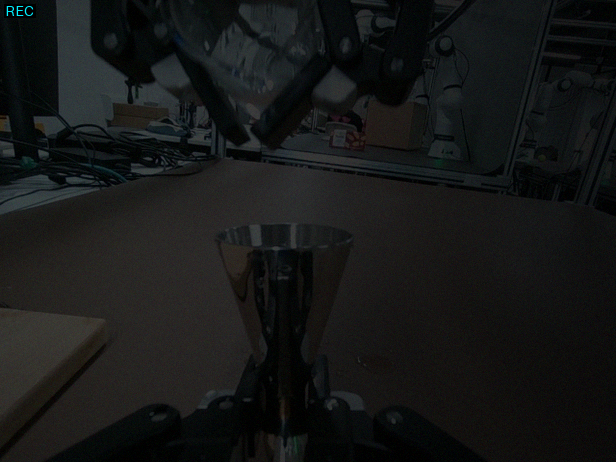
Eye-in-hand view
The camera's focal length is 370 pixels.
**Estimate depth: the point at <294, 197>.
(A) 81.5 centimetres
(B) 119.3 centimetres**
A

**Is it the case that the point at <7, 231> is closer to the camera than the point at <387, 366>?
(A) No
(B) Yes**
A

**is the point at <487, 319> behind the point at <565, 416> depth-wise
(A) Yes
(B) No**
A

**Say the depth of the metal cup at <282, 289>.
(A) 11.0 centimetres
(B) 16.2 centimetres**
A

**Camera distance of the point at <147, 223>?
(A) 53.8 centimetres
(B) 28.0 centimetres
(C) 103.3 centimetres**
A

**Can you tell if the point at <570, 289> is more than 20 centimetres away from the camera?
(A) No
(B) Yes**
B

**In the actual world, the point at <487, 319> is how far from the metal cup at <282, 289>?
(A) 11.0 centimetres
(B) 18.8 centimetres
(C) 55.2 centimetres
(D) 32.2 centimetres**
D

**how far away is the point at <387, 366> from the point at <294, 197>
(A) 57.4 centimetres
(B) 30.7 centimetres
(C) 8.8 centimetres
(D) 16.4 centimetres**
A

